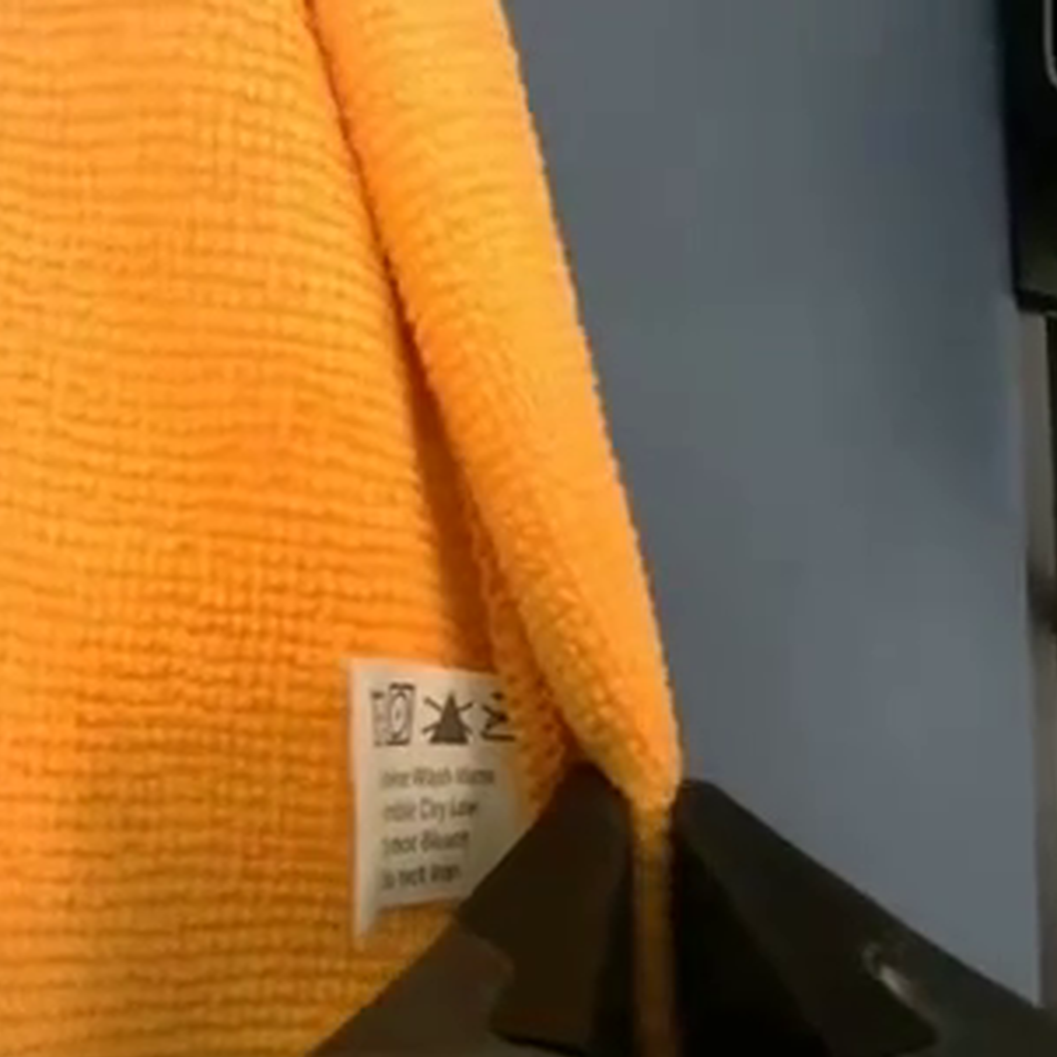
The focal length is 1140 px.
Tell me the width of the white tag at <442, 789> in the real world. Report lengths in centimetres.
about 1.5 centimetres

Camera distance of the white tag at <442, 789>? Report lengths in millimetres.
about 105 millimetres

